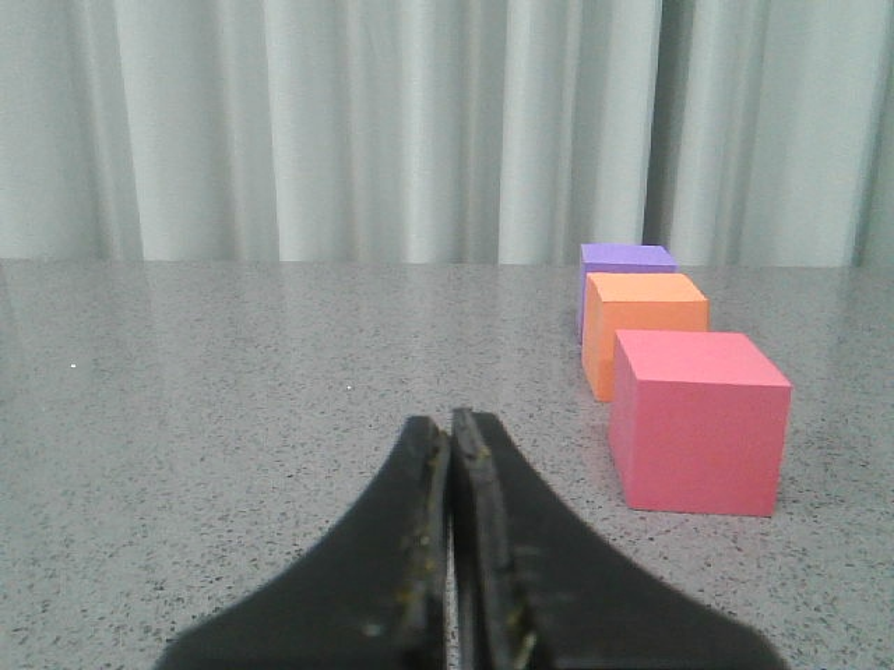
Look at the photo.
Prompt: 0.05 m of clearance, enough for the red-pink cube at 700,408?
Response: no

